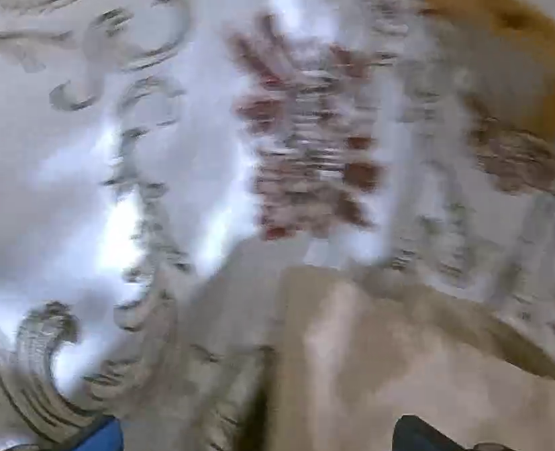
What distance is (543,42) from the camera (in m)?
0.480

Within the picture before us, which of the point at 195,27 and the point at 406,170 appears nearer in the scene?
the point at 195,27

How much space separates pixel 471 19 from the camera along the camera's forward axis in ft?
1.599

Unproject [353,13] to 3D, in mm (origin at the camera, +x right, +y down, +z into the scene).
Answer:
(65, -183, 399)

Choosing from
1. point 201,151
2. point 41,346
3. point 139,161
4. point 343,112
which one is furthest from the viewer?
point 343,112

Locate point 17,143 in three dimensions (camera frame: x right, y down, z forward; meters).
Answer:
(-0.105, -0.037, 0.183)

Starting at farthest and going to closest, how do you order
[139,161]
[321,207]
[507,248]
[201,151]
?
[507,248] → [321,207] → [201,151] → [139,161]

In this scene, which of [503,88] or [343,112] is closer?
[343,112]

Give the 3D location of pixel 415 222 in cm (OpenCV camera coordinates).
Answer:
(10.1, -0.4, 35.9)

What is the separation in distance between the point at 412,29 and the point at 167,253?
0.353 meters

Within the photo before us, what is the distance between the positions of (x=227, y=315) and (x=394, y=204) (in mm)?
179

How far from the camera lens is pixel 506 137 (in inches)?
19.61

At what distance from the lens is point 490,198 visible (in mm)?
428

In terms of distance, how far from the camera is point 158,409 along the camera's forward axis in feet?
0.585

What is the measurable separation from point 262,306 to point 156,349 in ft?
0.210

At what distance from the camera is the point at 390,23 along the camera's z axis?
42.5cm

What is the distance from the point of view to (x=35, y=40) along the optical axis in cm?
21.7

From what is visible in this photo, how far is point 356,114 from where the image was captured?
362mm

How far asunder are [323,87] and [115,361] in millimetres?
242

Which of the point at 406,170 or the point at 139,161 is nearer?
the point at 139,161

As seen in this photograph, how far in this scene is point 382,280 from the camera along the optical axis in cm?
31.2

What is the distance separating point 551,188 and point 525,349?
0.237 m

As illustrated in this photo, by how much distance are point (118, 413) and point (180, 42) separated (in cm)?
19.7
